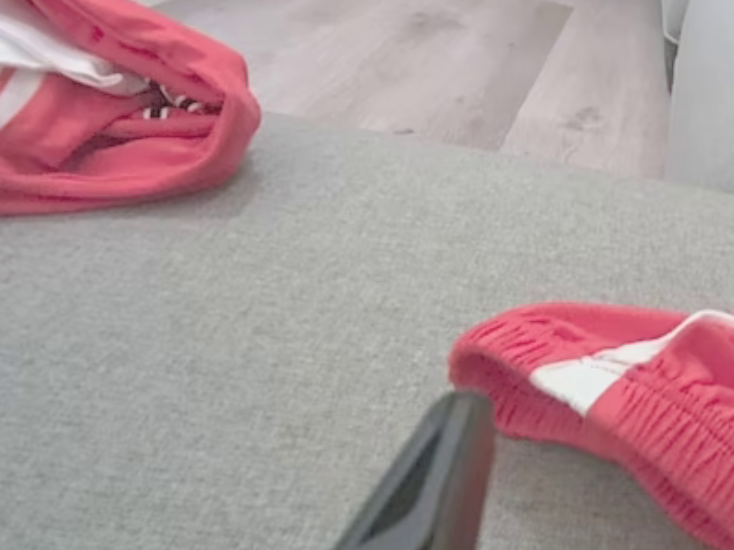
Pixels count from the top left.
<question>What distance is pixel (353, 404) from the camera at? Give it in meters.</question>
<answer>0.26</answer>
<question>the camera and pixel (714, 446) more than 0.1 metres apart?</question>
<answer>yep</answer>
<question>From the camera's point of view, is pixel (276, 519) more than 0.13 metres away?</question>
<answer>yep</answer>
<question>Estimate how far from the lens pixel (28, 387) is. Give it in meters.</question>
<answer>0.27</answer>
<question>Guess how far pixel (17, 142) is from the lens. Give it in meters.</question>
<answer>0.37</answer>
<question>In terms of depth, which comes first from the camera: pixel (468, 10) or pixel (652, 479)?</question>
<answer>pixel (652, 479)</answer>
